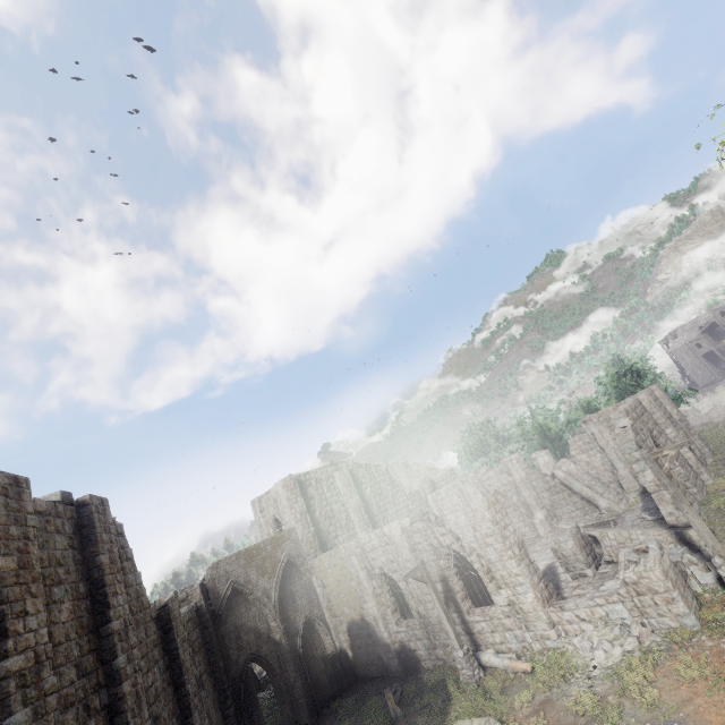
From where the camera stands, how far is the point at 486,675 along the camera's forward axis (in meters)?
14.8

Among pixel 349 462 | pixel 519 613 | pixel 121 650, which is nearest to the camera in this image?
pixel 121 650

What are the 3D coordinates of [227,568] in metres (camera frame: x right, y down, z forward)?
(-8.13, 12.35, 21.77)

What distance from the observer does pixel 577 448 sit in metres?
30.6

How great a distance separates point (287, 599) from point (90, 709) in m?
15.2

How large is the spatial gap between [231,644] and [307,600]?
17.7 feet

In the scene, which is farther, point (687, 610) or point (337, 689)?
point (337, 689)

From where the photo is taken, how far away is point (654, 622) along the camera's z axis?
11672 millimetres

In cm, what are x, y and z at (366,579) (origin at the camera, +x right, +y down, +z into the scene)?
(23, 1279, 2138)

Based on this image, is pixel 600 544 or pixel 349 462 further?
pixel 349 462

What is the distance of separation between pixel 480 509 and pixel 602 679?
6.12 m

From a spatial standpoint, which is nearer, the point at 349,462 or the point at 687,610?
the point at 687,610

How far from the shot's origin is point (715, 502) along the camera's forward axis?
1789 cm

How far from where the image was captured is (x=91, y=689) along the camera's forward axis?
32.1 feet

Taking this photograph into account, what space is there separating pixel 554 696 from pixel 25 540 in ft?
51.8

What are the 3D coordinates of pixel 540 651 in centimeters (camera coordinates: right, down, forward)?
(698, 1132, 1418)

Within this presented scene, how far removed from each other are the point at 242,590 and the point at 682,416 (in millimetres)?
31823

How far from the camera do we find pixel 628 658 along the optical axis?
1123cm

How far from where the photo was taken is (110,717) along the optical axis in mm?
10109

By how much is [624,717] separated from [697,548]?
26.2ft

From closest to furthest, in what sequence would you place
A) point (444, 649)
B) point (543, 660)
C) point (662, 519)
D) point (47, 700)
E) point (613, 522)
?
1. point (47, 700)
2. point (543, 660)
3. point (444, 649)
4. point (662, 519)
5. point (613, 522)

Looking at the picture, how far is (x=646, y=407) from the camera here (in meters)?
22.9

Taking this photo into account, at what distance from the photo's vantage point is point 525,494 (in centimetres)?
2834
